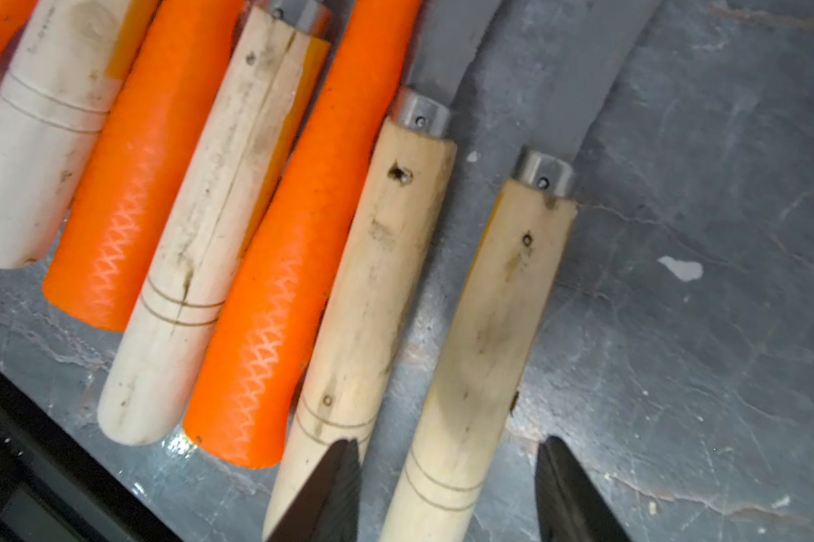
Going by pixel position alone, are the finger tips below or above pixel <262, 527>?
The finger tips appear above pixel <262, 527> in the camera image.

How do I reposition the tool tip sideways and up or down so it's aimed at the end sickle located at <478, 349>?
You'd go 0.3 inches to the right and 0.2 inches up.

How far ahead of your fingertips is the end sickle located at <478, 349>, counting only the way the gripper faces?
It's 1.0 inches.

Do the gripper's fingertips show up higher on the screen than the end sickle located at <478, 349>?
No.

